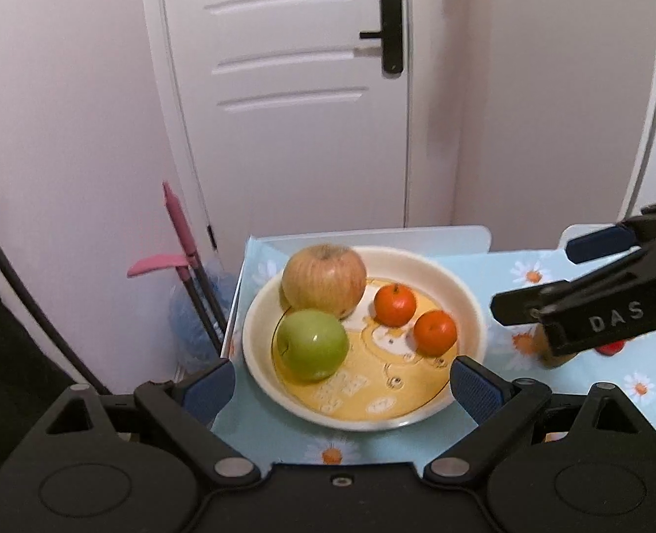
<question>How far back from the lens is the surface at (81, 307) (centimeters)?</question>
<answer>67.3</answer>
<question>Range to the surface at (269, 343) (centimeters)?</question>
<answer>31.4</answer>
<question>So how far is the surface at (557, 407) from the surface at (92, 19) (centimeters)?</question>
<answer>106.9</answer>
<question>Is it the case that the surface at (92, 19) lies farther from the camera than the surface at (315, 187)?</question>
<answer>No</answer>
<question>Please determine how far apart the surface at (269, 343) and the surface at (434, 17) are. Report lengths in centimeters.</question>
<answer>111.5</answer>
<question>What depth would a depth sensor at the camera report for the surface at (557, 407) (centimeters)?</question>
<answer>8.1</answer>
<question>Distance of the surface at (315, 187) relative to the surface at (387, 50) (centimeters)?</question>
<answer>55.1</answer>
